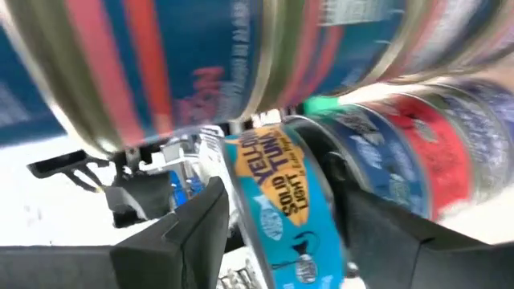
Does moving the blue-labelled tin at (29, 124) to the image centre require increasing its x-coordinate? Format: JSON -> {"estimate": "yes"}
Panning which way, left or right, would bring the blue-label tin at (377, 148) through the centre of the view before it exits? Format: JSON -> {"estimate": "right"}
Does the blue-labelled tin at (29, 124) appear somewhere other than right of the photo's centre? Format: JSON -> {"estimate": "yes"}
